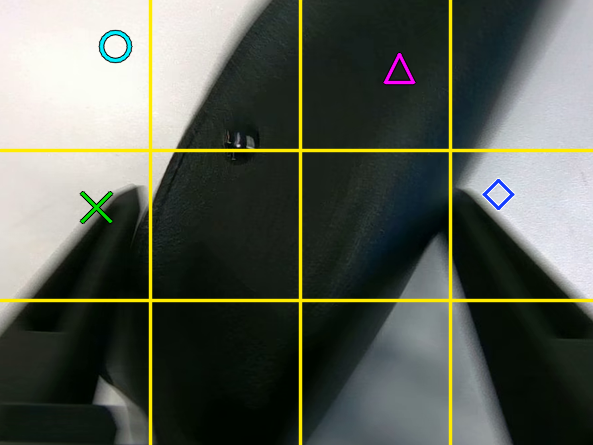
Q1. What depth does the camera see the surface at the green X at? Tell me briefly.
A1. Roughly 16.5 centimeters from the viewpoint.

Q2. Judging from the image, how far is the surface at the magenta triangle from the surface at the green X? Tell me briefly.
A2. That's roughly 12.2 centimeters.

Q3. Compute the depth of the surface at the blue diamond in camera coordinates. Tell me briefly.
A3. About 15.1 centimeters from the camera.

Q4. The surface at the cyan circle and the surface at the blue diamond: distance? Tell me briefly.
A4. Close to 16.1 centimeters.

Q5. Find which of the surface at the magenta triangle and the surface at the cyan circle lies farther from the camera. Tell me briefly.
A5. The surface at the cyan circle, it's more distant.

